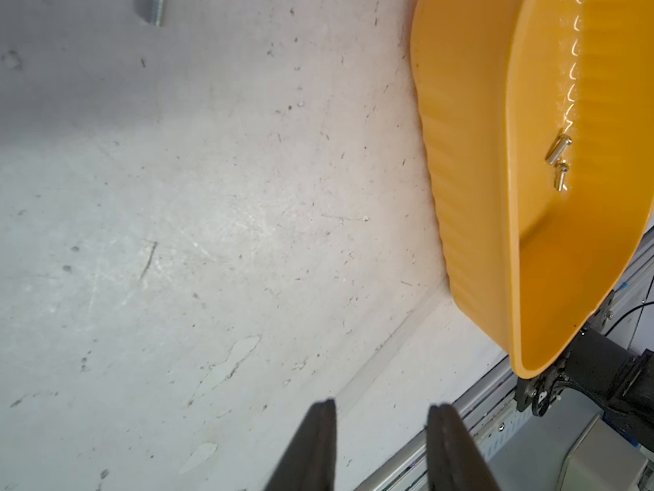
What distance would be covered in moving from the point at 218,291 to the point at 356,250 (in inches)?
2.68

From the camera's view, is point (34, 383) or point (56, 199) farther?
point (34, 383)

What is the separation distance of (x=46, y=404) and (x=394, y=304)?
0.161m

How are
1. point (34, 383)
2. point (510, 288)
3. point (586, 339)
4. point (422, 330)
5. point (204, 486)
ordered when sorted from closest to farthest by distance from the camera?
point (34, 383), point (510, 288), point (204, 486), point (422, 330), point (586, 339)

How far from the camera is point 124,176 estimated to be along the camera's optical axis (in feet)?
0.447

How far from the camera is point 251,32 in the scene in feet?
0.440

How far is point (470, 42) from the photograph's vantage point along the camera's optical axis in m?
0.126

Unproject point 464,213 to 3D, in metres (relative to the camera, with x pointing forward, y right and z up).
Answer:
(0.184, 0.068, 0.015)

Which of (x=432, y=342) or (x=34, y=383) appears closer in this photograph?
(x=34, y=383)

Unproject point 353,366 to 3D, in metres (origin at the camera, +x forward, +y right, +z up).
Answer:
(0.244, 0.018, -0.066)

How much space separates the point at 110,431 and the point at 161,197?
0.303ft

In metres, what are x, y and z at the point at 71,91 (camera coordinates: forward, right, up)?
(0.119, -0.070, 0.041)

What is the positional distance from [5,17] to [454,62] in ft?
0.427

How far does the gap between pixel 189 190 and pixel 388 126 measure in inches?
3.55

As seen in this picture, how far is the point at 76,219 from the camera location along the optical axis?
13.6 cm

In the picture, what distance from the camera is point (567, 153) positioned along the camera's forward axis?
0.272 m

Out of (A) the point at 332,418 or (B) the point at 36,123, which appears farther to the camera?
(B) the point at 36,123

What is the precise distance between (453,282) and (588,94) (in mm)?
157

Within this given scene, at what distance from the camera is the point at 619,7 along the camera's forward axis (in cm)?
20.0

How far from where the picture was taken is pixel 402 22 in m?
0.161

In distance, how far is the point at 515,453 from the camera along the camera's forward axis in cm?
51.5

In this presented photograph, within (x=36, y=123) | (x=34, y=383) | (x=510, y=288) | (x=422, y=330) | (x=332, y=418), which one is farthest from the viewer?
(x=422, y=330)

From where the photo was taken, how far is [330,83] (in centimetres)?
15.7
